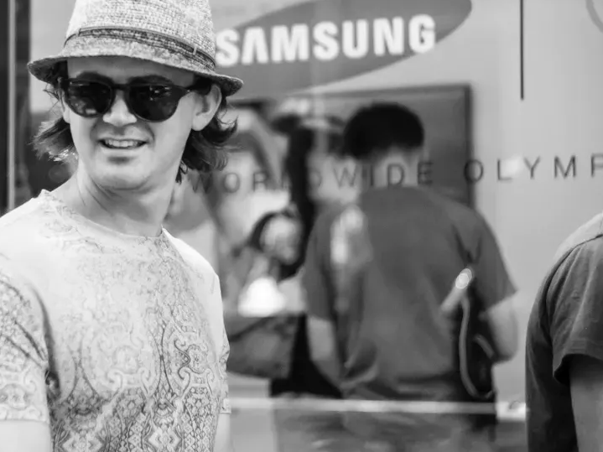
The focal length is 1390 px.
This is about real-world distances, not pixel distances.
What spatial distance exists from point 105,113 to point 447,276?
2139mm

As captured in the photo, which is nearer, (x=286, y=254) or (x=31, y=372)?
(x=31, y=372)

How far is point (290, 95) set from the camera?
4372 millimetres

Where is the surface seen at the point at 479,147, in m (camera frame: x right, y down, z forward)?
(0.52, -0.23, 4.15)

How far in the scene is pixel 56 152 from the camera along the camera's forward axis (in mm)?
2508

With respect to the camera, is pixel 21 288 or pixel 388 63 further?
pixel 388 63

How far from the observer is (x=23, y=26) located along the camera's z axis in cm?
435

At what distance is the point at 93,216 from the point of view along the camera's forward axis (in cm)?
222

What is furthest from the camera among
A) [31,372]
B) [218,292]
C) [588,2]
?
[588,2]

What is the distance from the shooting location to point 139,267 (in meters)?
2.19

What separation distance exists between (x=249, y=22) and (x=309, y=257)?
0.78 meters

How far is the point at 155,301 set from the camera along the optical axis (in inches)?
86.1

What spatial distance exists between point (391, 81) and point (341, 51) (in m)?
0.18

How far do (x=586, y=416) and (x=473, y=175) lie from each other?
1.85 m

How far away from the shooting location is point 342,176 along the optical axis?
4314mm

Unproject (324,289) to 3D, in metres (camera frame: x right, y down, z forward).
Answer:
(0.07, 0.20, 4.30)

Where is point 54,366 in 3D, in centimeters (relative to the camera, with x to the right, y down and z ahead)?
(-36, 21, 204)

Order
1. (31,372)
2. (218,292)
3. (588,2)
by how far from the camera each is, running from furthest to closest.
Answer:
1. (588,2)
2. (218,292)
3. (31,372)

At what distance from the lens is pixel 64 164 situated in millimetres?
4379

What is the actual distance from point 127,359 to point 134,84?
0.45 metres

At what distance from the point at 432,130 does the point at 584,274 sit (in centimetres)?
180

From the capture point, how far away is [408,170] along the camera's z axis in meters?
4.23

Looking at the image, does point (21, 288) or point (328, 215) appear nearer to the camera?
point (21, 288)
